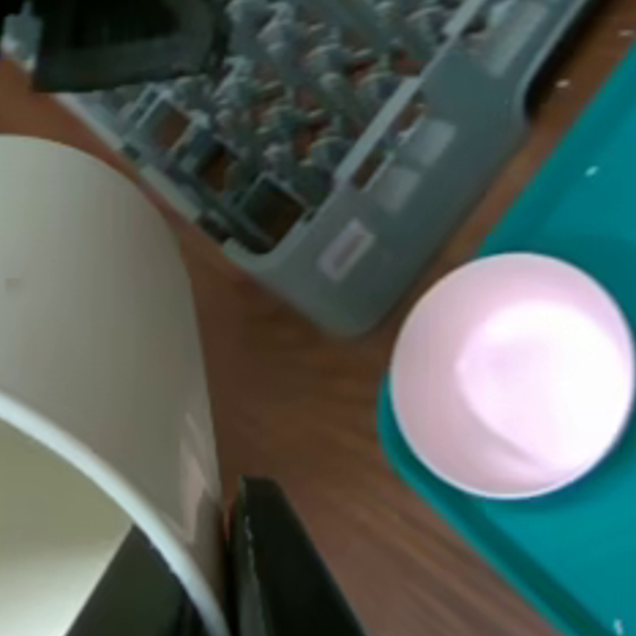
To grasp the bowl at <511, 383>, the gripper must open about 117 millimeters.
